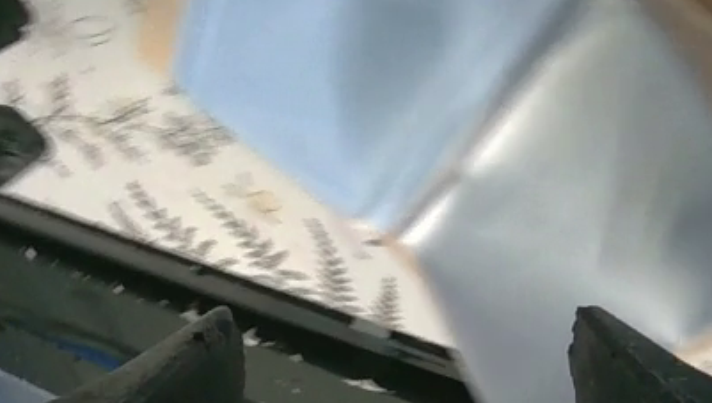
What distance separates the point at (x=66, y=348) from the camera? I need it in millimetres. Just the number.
371
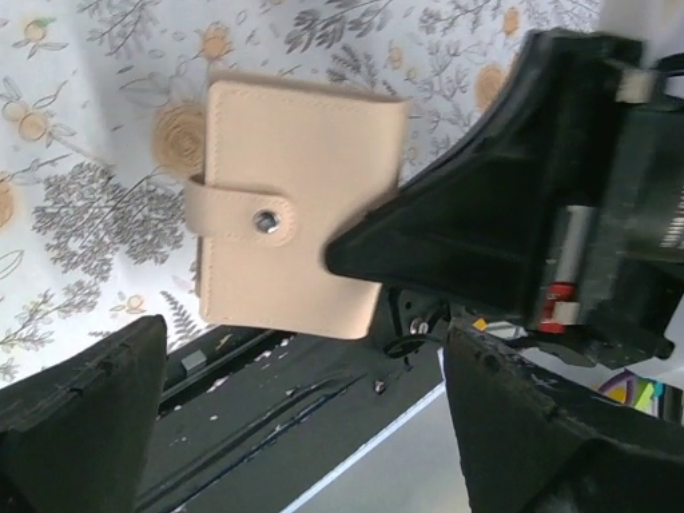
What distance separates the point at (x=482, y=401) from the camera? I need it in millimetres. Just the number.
116
